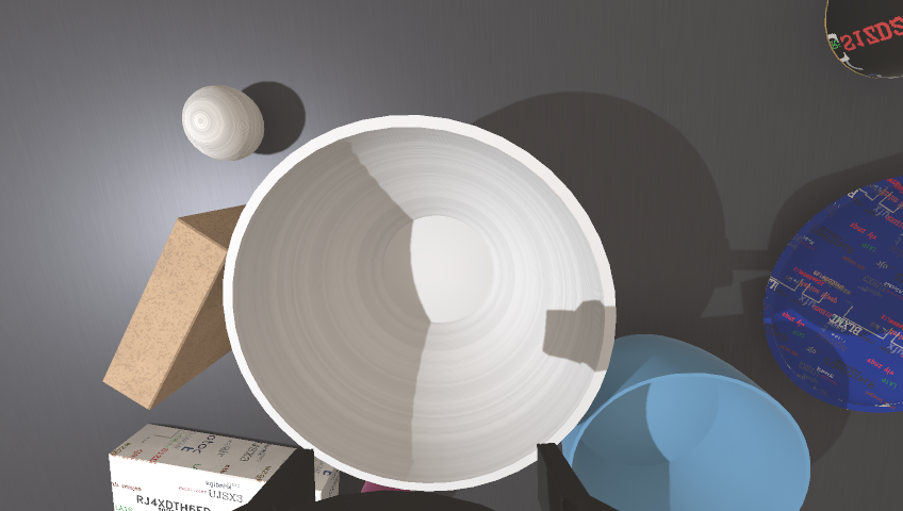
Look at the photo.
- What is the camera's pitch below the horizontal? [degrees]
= 76
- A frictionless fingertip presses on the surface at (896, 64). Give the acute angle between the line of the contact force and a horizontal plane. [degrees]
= 0
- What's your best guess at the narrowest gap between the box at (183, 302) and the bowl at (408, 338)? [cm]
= 1.1
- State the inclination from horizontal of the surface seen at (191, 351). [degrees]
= 90
